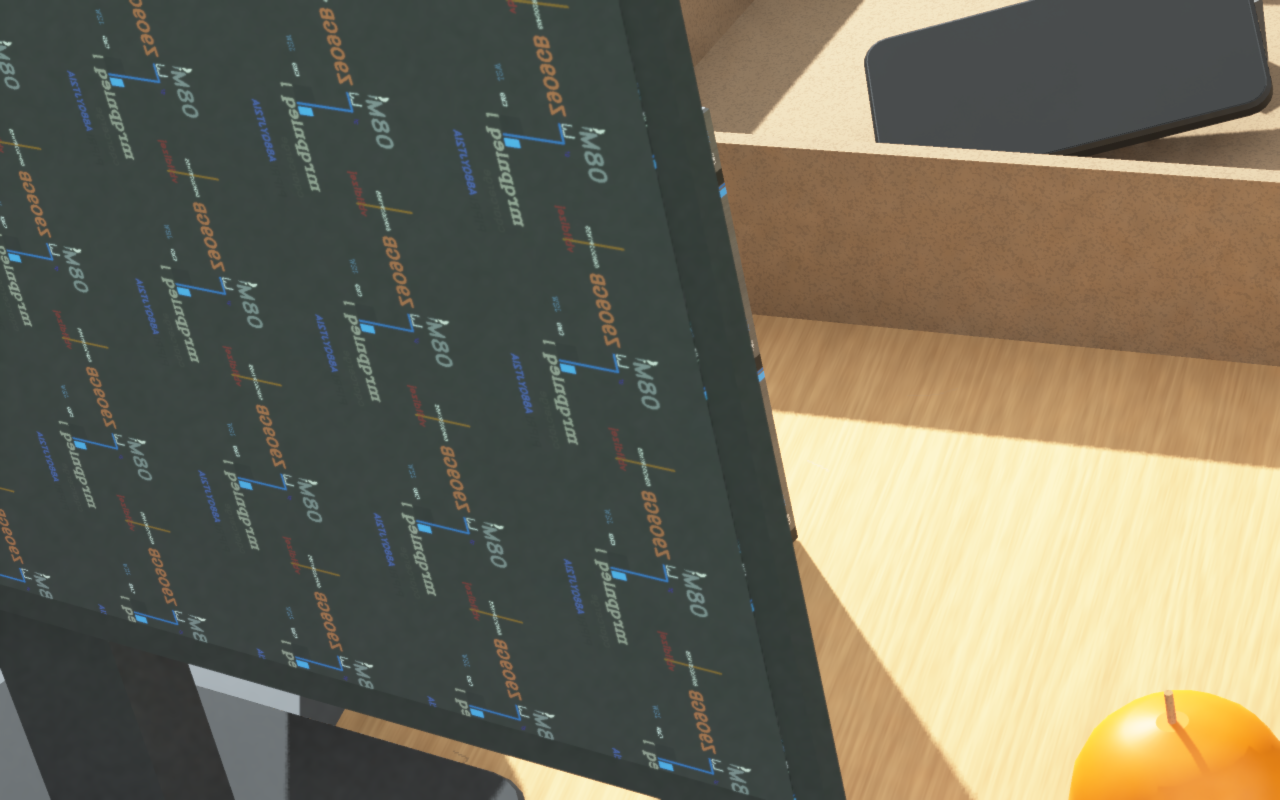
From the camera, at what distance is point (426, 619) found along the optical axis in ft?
2.663

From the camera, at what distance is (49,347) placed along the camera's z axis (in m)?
0.839

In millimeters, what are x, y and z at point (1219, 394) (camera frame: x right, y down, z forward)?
(201, -2, 1103)

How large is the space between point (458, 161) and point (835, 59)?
0.672 meters

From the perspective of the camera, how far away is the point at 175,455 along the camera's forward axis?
83.4 centimetres

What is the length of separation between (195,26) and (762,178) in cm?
45.9

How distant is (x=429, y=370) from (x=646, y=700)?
9.8 cm

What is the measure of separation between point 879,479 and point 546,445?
1.215ft

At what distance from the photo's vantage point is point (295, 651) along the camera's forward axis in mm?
854

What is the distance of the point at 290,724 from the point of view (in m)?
1.033

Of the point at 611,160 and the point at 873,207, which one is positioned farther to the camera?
the point at 873,207

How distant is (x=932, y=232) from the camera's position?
114.6 cm

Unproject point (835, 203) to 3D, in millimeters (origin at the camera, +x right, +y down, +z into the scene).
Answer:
(71, -71, 1159)

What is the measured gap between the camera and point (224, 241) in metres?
0.771

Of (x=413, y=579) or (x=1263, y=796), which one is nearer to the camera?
(x=413, y=579)

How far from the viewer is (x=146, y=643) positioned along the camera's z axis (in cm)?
89.4

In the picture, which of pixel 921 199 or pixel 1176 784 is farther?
pixel 921 199
